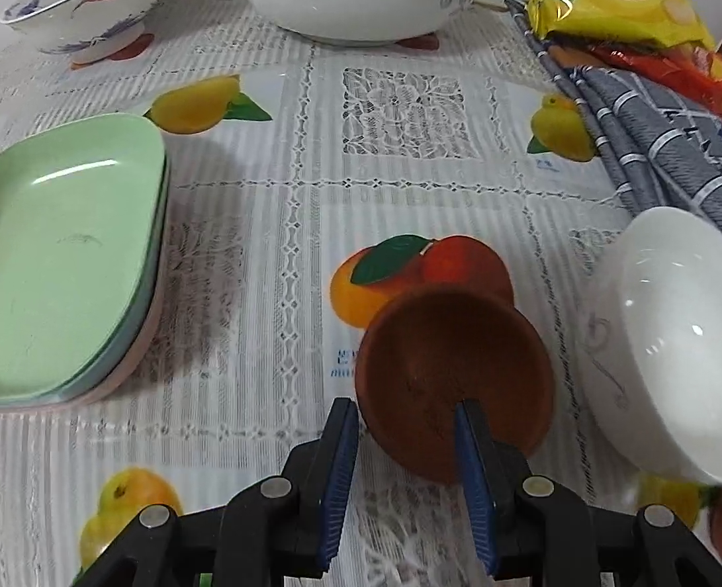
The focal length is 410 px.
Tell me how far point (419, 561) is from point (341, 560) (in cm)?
2.9

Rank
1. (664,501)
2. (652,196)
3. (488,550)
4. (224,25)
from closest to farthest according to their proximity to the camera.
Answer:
(488,550) → (664,501) → (652,196) → (224,25)

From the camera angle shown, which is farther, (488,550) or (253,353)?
(253,353)

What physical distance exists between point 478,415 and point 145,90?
0.285 meters

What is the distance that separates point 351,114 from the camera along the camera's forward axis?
0.229m

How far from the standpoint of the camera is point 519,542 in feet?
0.207

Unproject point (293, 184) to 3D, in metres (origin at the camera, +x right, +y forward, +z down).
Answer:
(-0.035, 0.200, -0.055)

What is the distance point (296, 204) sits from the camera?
7.64 inches

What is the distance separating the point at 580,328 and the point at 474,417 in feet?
0.240

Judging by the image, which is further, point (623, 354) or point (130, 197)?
point (130, 197)

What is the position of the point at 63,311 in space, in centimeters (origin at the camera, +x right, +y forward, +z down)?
(-13.2, 14.4, 0.6)

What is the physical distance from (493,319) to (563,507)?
0.088m

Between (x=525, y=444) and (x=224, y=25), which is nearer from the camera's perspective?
(x=525, y=444)

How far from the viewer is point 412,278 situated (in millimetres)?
181

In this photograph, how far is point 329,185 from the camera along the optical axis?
0.660 ft

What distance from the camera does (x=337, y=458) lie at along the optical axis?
0.296ft

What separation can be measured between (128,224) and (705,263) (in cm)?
27.3

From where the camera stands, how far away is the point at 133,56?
0.254 m

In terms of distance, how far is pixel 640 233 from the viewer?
13.6 cm

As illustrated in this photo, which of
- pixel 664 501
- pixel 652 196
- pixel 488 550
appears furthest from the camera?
pixel 652 196

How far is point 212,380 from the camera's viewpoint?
15.3cm

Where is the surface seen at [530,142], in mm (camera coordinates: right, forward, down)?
(107, 235, -99)

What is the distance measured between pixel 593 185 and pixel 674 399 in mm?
143
